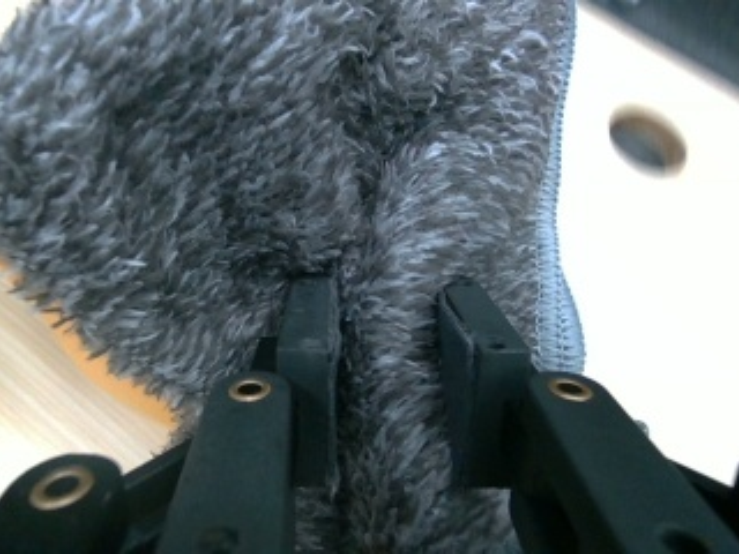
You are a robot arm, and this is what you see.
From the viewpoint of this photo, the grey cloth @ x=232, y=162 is 89 millimetres away.
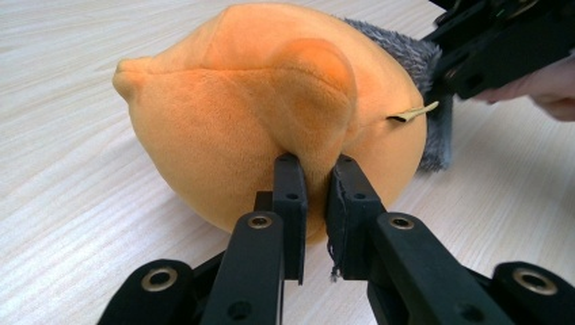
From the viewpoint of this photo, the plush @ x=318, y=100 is 87 millimetres away.
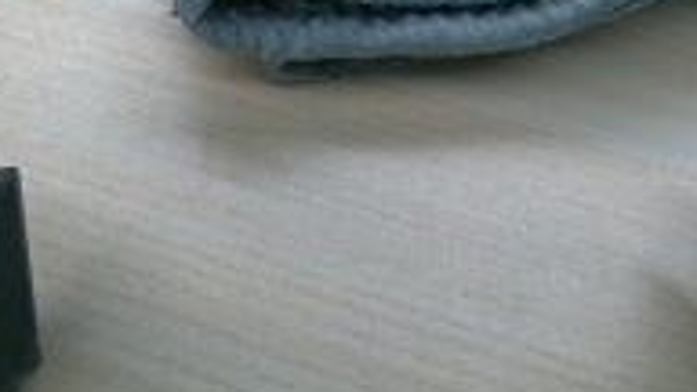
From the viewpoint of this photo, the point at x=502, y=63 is 120 millimetres away.
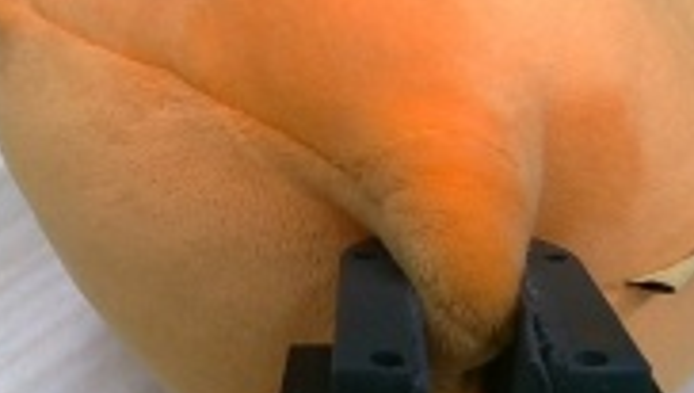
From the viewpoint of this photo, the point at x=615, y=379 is 74 millimetres away.
